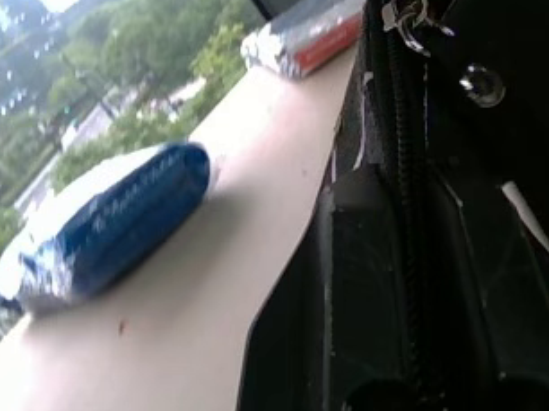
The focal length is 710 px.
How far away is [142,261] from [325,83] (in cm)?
20.6

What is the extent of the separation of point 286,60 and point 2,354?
0.341 metres

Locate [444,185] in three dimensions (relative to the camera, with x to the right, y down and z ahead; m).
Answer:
(0.019, -0.002, 0.080)

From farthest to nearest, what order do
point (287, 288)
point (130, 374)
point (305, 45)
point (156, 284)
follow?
1. point (305, 45)
2. point (156, 284)
3. point (130, 374)
4. point (287, 288)

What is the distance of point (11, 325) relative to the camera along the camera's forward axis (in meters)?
0.579

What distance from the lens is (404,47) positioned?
0.103 m

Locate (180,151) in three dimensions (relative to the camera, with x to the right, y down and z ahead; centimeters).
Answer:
(-6.8, -4.0, 52.9)

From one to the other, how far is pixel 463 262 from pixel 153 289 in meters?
0.409

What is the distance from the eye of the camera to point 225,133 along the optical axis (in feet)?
2.099

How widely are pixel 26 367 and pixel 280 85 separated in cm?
32.2

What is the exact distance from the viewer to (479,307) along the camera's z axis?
64 mm

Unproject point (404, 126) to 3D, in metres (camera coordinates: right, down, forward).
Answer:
(0.017, -0.010, 0.090)

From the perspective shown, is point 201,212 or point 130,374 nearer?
point 130,374

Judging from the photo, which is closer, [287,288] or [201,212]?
[287,288]

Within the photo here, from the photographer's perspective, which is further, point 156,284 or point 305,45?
point 305,45

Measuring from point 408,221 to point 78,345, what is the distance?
1.381 feet

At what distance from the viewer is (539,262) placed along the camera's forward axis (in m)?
0.068

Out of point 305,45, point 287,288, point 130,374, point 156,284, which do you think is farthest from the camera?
point 305,45

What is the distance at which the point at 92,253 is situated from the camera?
0.486 m

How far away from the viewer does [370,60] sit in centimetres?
10.5

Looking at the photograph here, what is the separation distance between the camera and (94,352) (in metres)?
0.442

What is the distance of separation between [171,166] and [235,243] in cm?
10.8

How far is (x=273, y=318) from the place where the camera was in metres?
0.069
